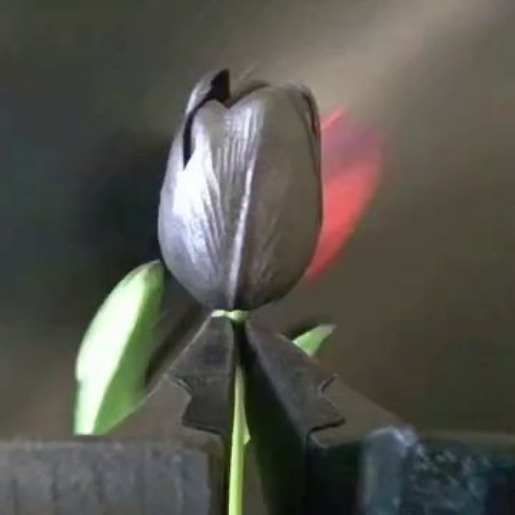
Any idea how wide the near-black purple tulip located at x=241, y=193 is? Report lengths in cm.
roughly 3.3 centimetres

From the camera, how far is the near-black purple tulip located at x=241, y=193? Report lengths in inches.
3.4 inches, roughly.

